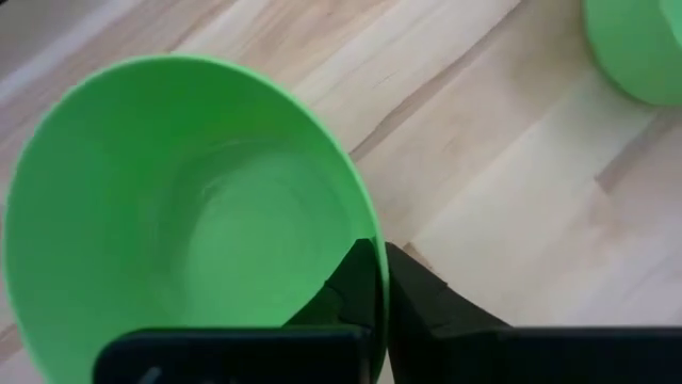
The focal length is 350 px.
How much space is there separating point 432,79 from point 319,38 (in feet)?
0.188

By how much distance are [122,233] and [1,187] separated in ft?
0.206

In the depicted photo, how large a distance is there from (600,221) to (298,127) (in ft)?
0.552

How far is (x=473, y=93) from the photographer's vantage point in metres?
0.170

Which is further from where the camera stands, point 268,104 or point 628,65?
point 628,65

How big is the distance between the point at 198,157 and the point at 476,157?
12.9 centimetres

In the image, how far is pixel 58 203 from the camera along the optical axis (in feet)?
0.370

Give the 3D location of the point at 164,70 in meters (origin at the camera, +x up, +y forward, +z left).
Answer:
(0.037, 0.101, 0.053)

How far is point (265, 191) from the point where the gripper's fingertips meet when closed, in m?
0.057

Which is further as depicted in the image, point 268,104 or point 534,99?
point 534,99

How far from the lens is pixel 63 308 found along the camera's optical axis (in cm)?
11.2

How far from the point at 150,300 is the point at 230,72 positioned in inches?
3.84

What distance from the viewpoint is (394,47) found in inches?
6.49

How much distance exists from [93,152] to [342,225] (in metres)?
0.089

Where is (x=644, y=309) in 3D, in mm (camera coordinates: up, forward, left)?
(-62, 184, -162)

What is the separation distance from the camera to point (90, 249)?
0.123 metres

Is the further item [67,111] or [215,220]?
[215,220]

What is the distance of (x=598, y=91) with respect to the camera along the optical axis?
0.180 m

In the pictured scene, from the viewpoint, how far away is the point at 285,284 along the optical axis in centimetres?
14.3

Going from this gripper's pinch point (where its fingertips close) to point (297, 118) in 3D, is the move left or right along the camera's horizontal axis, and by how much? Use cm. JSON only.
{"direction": "left", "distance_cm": 2.4}

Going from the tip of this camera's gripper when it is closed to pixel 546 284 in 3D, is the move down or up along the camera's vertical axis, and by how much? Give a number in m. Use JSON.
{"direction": "down", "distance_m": 0.027}

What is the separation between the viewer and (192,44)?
0.500ft

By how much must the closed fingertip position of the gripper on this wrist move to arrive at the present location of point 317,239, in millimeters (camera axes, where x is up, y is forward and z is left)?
(2, 29, 21)

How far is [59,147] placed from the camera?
0.107 m

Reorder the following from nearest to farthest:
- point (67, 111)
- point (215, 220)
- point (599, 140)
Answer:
point (67, 111) < point (215, 220) < point (599, 140)

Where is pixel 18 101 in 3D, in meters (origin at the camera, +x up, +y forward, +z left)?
(0.039, 0.143, 0.136)

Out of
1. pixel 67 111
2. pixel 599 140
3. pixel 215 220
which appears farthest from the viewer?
pixel 599 140
